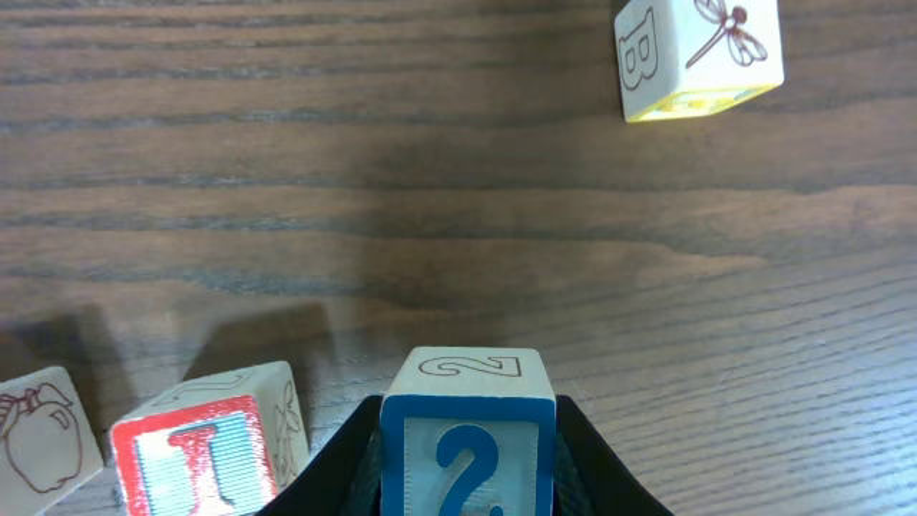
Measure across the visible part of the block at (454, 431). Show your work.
Actual size ≈ 2.9 cm
Endpoints: (381, 431), (555, 431)
Size in the image = 555 − 381 = 174 px
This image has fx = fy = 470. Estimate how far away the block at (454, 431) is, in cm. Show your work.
Depth = focal length × actual size ÷ size in the image = 470 × 2.9 ÷ 174 = 7.8 cm
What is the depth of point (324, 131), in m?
0.128
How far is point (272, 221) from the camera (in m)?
0.127
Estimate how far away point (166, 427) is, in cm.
9.5
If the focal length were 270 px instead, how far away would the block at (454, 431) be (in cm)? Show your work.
Depth = focal length × actual size ÷ size in the image = 270 × 2.9 ÷ 174 = 4.5 cm
